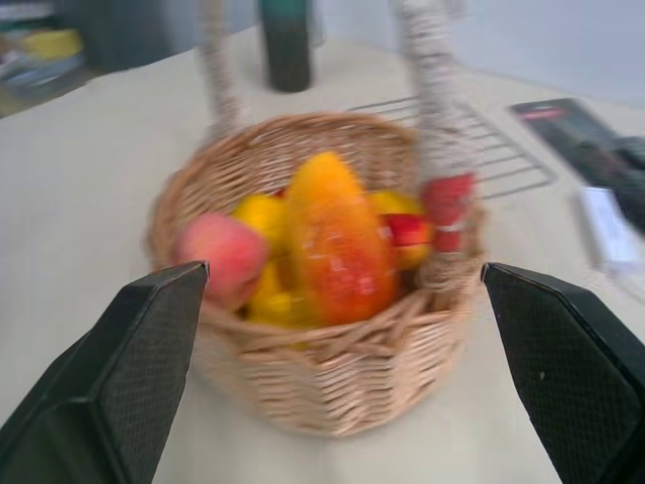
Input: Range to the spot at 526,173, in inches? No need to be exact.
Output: 16 in
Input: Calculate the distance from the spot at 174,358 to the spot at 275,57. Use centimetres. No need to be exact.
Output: 54 cm
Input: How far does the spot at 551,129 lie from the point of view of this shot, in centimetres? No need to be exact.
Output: 48 cm
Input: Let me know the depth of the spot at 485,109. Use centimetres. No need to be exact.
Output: 53 cm
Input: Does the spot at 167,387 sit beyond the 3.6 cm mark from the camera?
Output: yes
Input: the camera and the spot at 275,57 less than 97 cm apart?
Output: yes
